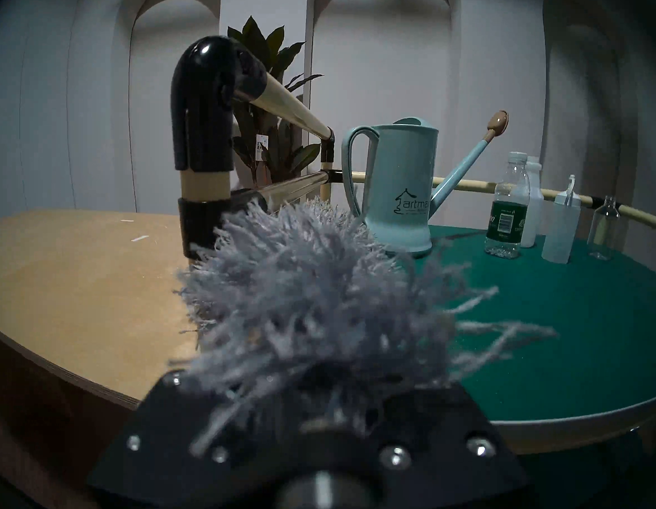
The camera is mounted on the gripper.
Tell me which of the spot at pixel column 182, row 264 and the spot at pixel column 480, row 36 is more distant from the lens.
The spot at pixel column 480, row 36.

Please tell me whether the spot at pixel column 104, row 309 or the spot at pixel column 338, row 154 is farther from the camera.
The spot at pixel column 338, row 154.

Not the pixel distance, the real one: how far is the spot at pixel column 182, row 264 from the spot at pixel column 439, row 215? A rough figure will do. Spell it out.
One thousand four hundred six millimetres.

